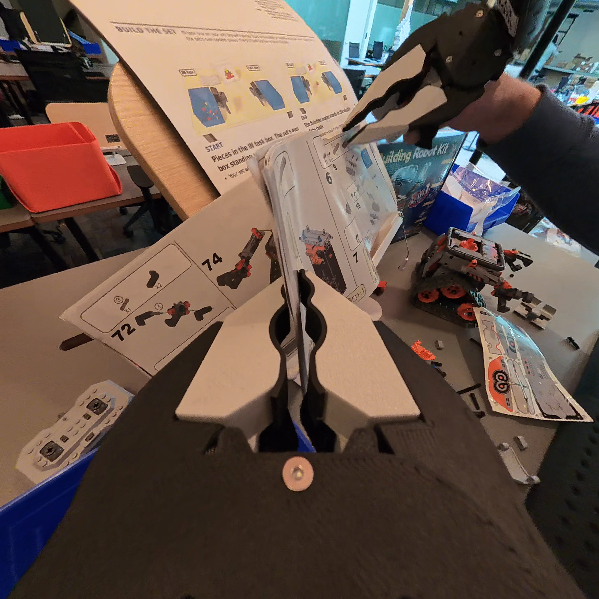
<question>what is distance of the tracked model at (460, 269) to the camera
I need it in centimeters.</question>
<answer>43.0 cm</answer>
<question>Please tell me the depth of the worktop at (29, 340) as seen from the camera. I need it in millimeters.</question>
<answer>358 mm</answer>
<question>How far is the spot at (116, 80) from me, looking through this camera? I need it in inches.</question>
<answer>5.6 in</answer>
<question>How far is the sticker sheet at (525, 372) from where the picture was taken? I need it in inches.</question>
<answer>15.4 in</answer>
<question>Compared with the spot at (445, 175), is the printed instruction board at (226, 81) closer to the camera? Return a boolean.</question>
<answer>true</answer>
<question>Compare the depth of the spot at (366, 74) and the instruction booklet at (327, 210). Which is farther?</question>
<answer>the spot at (366, 74)</answer>
